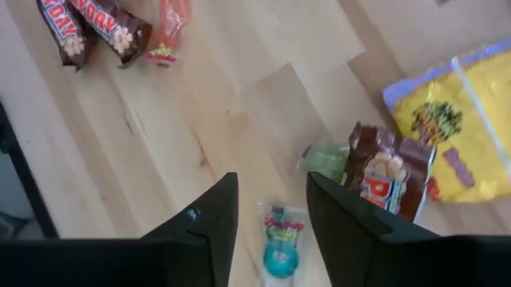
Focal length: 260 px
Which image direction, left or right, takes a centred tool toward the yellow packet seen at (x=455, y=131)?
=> Right.
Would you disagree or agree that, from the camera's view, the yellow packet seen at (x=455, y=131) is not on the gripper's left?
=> Agree.
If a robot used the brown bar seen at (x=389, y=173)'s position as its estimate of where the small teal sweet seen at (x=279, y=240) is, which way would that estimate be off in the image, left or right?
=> Right.
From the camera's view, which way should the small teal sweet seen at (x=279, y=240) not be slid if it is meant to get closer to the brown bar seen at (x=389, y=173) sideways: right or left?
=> Left.
